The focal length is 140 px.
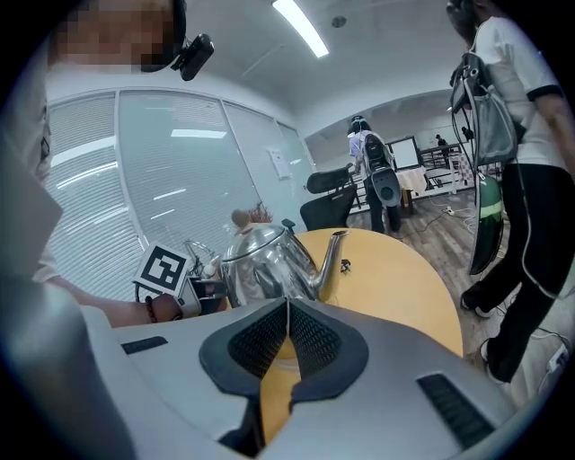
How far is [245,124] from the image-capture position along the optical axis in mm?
1394

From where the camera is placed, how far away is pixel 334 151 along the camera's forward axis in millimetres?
3210

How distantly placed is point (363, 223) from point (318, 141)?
2.437 metres

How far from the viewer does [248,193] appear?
4.217 ft

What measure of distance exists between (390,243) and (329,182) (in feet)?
1.880

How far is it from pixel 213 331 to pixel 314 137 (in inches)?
145.78

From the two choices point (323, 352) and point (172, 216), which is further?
point (172, 216)

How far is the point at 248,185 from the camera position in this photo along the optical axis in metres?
1.299

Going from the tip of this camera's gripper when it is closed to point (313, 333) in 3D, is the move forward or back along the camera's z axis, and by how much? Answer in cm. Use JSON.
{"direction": "back", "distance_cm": 3.3}

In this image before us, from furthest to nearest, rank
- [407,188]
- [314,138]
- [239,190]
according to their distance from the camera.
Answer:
[314,138] → [407,188] → [239,190]

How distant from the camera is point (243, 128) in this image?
4.438ft

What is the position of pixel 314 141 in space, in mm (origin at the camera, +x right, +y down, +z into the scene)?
(645, -2327, 3110)

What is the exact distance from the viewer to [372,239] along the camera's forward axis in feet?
1.389

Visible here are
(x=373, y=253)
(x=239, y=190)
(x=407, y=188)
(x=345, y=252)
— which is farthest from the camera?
(x=407, y=188)

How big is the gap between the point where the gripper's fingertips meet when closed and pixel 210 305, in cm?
16.1

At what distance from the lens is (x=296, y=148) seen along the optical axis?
2472mm

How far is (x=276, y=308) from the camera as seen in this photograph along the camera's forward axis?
0.305 ft

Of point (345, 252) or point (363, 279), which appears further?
point (345, 252)

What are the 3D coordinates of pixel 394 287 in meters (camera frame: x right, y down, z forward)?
(0.209, 0.112, 0.216)

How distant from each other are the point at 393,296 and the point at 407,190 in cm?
245.4

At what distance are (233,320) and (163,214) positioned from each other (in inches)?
38.47

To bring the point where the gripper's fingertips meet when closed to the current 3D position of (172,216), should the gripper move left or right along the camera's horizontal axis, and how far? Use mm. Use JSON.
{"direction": "left", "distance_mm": 744}

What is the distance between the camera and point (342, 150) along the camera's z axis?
3.115 metres

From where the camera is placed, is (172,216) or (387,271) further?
(172,216)

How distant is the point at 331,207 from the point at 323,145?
3.221 metres

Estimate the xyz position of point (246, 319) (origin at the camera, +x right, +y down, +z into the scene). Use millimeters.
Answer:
(-26, 55, 74)

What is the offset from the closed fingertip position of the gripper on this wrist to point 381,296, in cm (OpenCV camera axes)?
(18.3, 7.3, 10.9)
